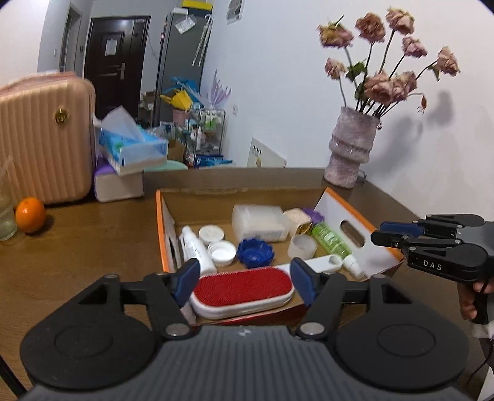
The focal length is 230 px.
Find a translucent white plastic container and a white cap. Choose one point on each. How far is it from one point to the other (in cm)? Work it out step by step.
Translucent white plastic container: pixel (266, 223), depth ≈ 36.0 cm
White cap: pixel (350, 263), depth ≈ 33.4 cm
Gap in the image plane ≈ 15.0 cm
Depth gap = 36.0 - 33.4 = 2.6 cm
Total distance = √(gap in the image plane² + depth gap²) = √(15.0² + 2.6²) = 15.2 cm
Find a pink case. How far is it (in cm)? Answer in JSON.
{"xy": [57, 139], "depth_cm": 27.7}
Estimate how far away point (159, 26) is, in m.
3.04
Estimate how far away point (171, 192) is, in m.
0.33
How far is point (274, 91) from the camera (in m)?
1.29
